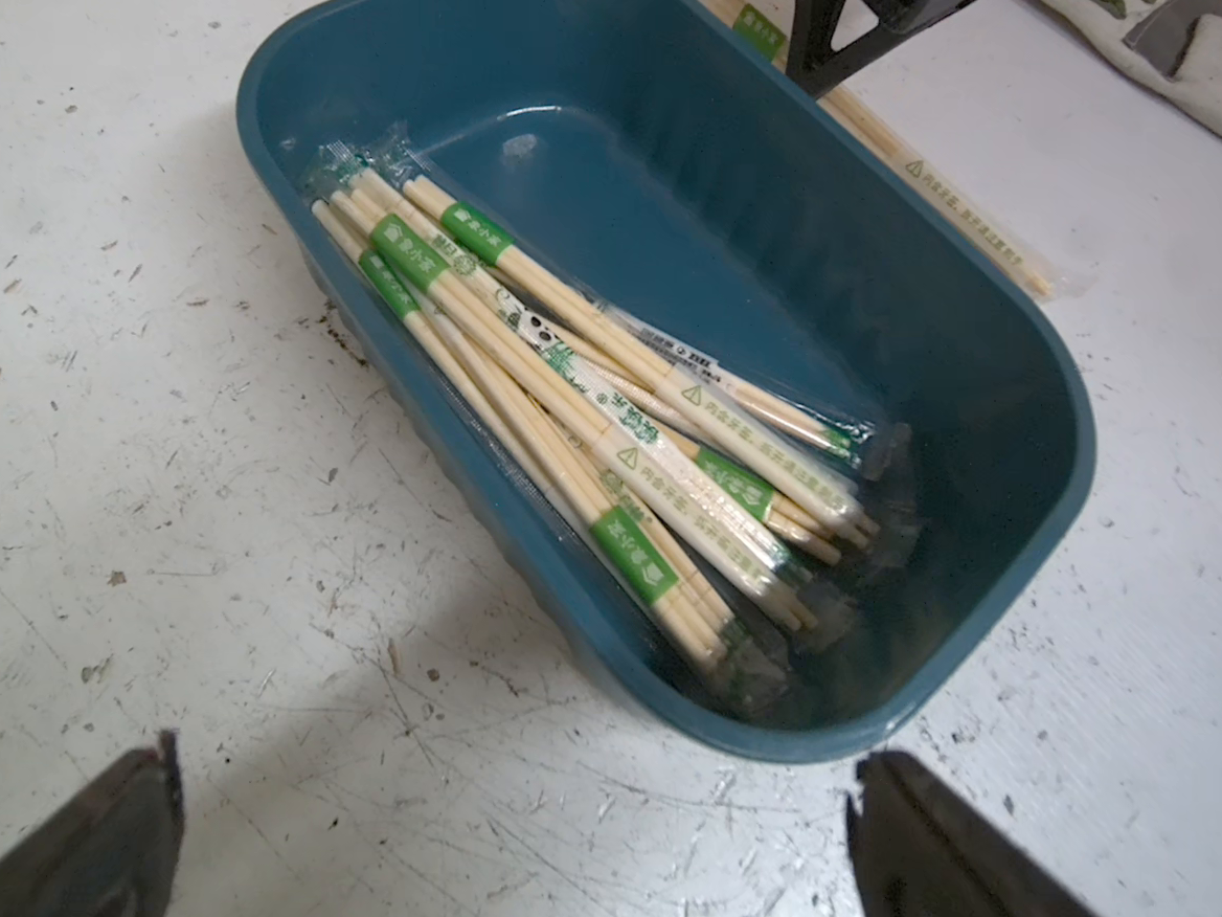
**Guess the length of the dark teal storage box located at <573, 88>. [cm]**
26

